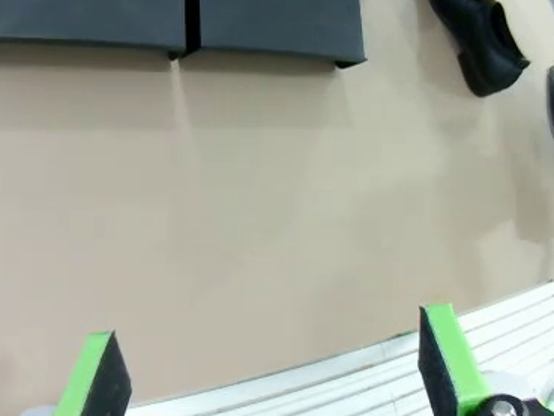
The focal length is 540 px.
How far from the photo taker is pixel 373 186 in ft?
2.191

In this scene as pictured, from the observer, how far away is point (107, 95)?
539 millimetres

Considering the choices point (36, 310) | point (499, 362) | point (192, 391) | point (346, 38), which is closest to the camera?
point (36, 310)

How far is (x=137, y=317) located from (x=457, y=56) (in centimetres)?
63.4

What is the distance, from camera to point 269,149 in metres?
0.612

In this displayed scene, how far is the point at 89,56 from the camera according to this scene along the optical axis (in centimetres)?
53.8

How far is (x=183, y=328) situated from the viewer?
0.515 metres

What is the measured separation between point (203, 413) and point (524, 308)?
0.637 metres

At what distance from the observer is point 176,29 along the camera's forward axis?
0.517 meters

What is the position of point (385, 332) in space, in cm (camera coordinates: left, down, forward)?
(-12.7, 14.7, 62.0)

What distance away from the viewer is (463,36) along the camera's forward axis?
779mm

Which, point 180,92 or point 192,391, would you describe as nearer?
point 192,391

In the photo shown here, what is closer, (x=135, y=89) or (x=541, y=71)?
(x=135, y=89)

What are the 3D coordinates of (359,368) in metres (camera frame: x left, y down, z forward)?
(-0.118, 0.231, 0.752)

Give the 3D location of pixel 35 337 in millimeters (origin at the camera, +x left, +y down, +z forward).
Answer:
(216, 118, 448)

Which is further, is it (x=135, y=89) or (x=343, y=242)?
(x=343, y=242)

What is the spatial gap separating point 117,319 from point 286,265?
0.190 metres

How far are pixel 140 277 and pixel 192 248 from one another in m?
0.062

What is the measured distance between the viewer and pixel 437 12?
82.0 cm

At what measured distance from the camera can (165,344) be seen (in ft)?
1.651

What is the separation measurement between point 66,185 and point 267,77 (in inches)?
10.81

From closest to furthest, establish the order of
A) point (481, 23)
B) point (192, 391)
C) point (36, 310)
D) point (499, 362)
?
point (36, 310) < point (192, 391) < point (481, 23) < point (499, 362)

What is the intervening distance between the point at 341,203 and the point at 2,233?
0.378 m
